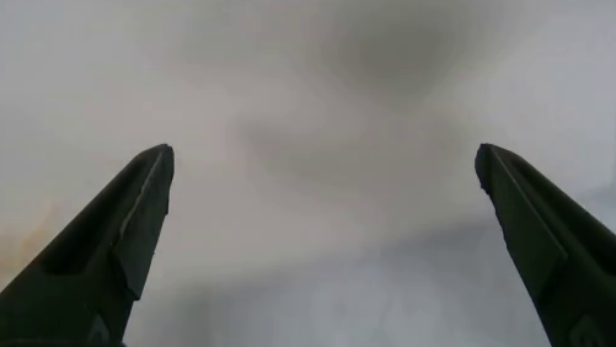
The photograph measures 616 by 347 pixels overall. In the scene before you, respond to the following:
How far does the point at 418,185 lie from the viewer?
31.3 centimetres

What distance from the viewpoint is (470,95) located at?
0.208m

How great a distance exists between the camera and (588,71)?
201 millimetres

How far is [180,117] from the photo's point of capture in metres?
0.197

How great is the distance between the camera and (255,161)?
0.812ft

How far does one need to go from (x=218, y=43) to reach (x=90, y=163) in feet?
0.398

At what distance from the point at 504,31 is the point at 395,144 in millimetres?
94

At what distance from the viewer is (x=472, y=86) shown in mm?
202

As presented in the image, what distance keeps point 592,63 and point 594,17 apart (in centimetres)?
3.6

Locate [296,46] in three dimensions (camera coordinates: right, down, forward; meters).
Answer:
(-0.005, -0.052, 0.163)

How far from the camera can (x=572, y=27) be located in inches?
6.69

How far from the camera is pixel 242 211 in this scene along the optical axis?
32.1 cm

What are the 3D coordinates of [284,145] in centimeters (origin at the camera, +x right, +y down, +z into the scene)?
(-1.4, -1.6, 23.4)

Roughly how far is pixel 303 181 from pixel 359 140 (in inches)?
2.39

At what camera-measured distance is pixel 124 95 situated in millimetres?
177

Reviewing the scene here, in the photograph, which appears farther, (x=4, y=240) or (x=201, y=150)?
(x=4, y=240)

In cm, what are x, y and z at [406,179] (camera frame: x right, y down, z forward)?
(7.2, 0.4, 29.8)

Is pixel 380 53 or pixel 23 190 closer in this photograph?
pixel 380 53

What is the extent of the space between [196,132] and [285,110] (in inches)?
1.96

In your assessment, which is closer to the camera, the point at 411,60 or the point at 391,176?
the point at 411,60

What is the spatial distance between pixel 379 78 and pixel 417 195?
6.62 inches
